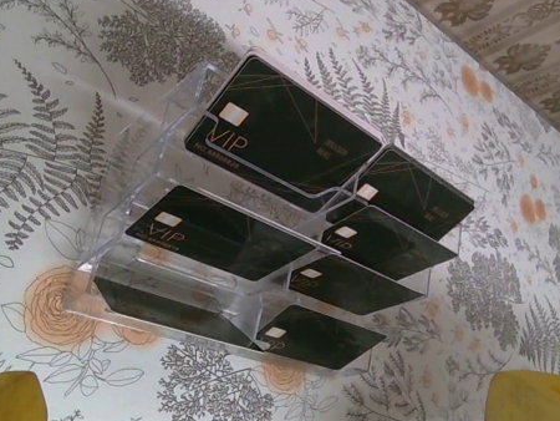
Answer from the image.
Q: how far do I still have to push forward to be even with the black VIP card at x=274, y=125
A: 15.2 centimetres more.
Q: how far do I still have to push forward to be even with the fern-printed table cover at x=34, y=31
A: 20.9 centimetres more.
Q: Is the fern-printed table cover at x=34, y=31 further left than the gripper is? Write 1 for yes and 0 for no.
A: 1
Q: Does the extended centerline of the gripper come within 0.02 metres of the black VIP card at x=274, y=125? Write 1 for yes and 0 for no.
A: 1
